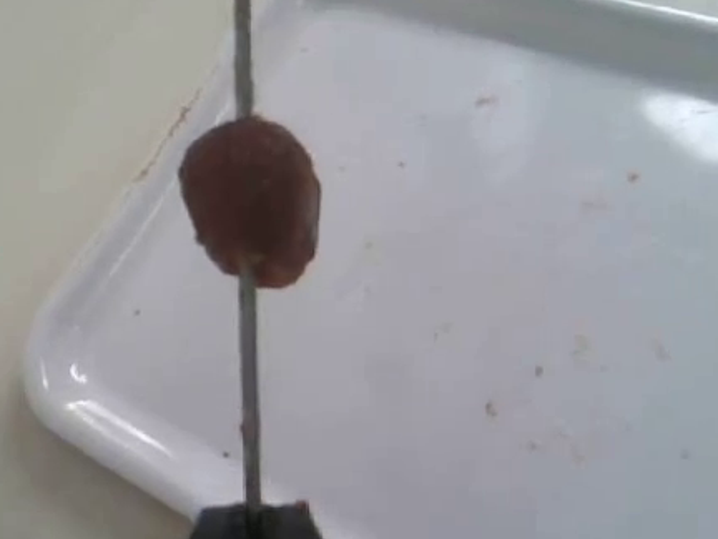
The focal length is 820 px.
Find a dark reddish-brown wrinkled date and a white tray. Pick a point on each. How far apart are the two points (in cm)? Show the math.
Dark reddish-brown wrinkled date: pixel (248, 178), depth ≈ 10.7 cm
White tray: pixel (547, 158), depth ≈ 24.9 cm
Offset in the image plane ≈ 9.8 cm
Depth offset = 24.9 - 10.7 = 14.2 cm
Distance = √(offset in the image plane² + depth offset²) = √(9.8² + 14.2²) = 17.3 cm
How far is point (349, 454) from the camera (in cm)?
22.4
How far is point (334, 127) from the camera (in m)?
0.276
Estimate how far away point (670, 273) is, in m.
0.224
